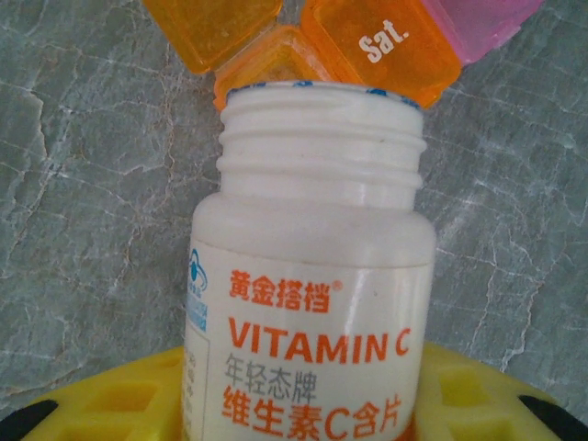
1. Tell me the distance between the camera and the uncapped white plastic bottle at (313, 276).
51 millimeters
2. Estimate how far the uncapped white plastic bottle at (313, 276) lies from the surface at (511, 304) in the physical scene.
112 millimeters
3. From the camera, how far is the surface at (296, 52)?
93 millimeters
